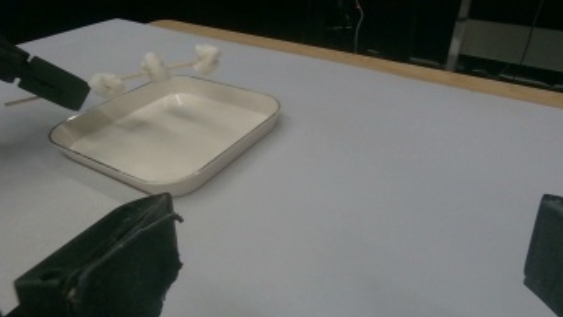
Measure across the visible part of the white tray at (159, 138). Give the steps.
Physical size ≈ 15.6 cm
Edge pixels: (96, 170), (265, 94)
Size in pixels = √((265 - 96)² + (170 - 94)²) = 185 px
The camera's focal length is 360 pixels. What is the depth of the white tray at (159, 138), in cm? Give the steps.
Depth = focal length · physical size / size in pixels = 360 · 15.6 / 185 = 30.4 cm
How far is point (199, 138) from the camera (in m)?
0.31
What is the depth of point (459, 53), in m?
1.63
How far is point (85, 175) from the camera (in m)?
0.27
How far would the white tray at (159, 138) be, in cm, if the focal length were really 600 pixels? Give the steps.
Depth = focal length · physical size / size in pixels = 600 · 15.6 / 185 = 50.6 cm
